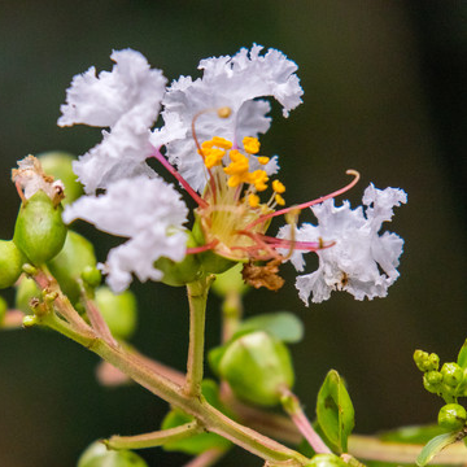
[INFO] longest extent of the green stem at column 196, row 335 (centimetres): 1.2
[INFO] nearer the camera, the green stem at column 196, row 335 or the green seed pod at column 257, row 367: green stem
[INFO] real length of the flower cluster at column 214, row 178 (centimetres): 3.8
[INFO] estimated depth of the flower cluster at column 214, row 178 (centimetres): 12.5
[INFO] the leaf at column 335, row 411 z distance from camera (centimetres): 12.5
